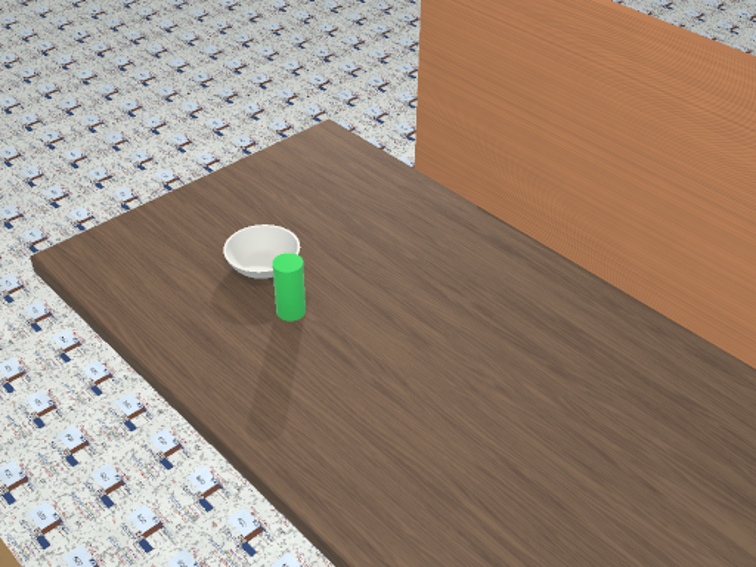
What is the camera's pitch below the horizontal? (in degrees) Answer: 41 degrees
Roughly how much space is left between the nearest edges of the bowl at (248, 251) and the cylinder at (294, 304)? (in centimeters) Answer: 3cm
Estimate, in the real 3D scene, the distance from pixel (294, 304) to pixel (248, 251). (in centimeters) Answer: 14cm
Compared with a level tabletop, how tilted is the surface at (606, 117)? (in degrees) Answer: 90 degrees
